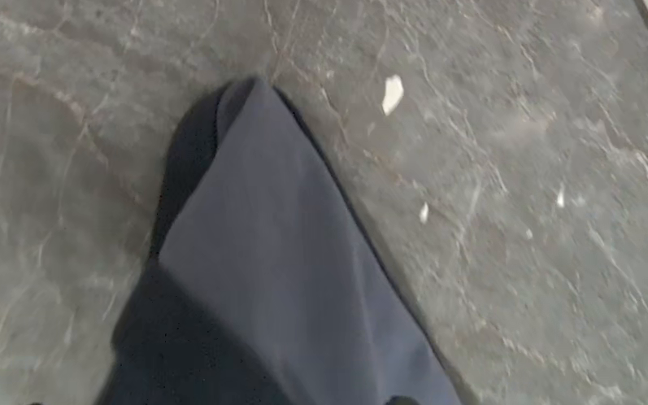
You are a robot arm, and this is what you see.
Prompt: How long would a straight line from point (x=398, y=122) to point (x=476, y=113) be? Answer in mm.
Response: 28 mm

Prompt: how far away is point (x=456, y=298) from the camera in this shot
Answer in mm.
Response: 175 mm

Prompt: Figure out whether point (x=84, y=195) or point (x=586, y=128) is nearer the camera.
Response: Point (x=84, y=195)

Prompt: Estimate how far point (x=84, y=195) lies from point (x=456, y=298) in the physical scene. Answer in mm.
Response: 111 mm

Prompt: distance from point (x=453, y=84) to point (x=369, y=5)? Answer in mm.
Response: 35 mm

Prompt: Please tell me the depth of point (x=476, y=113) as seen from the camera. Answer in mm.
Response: 174 mm

